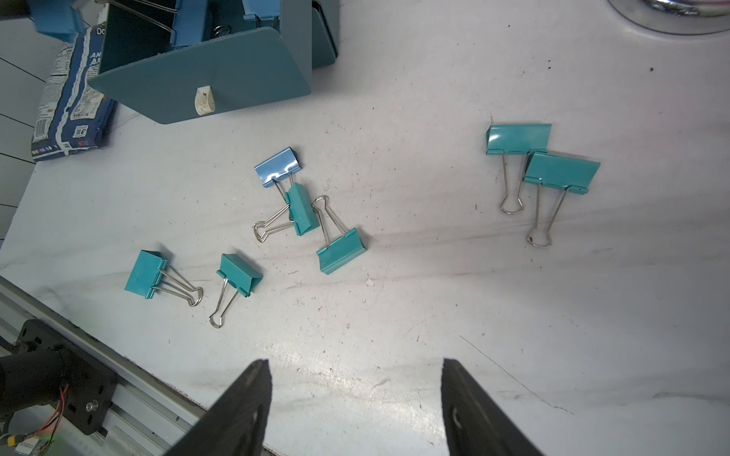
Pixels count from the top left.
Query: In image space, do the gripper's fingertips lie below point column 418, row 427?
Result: No
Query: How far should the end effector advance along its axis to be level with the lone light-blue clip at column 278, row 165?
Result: Around 24.3 centimeters
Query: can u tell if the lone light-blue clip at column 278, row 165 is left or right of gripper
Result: Left
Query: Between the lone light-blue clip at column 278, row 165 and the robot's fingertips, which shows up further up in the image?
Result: The lone light-blue clip at column 278, row 165
